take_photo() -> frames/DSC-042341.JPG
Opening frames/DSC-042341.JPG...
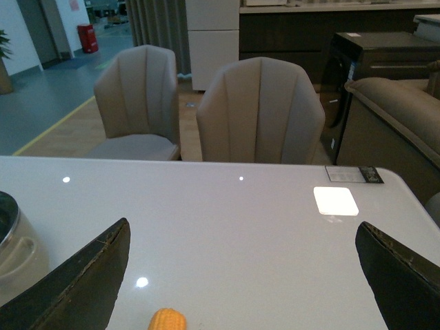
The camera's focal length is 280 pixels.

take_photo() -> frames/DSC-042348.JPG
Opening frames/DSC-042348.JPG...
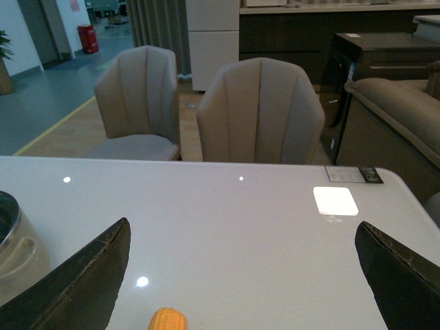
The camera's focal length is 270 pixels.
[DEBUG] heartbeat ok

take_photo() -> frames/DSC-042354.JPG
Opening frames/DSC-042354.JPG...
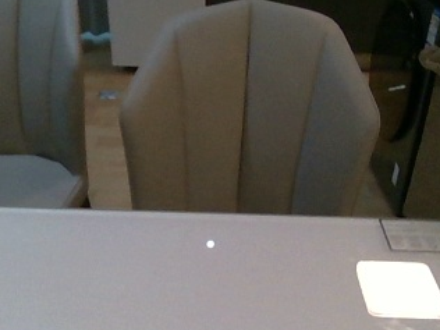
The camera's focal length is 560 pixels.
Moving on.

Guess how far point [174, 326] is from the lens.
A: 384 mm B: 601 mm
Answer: B: 601 mm
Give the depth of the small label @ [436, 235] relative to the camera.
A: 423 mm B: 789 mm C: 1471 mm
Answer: B: 789 mm
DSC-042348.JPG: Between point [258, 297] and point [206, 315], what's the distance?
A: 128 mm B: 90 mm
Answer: B: 90 mm
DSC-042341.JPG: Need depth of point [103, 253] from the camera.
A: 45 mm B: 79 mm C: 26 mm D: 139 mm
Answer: B: 79 mm
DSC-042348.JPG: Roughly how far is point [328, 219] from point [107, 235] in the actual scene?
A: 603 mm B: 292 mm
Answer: A: 603 mm
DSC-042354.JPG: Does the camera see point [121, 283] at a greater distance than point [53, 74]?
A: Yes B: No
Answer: B: No
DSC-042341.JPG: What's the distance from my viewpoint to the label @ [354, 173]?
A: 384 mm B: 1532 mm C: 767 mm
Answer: C: 767 mm
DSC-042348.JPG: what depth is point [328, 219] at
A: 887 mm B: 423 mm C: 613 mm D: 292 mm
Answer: C: 613 mm
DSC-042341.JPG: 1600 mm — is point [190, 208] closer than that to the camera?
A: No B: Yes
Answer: B: Yes
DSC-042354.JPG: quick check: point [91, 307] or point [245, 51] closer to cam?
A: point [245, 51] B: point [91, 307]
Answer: B: point [91, 307]
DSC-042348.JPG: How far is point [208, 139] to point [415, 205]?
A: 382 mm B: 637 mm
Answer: B: 637 mm
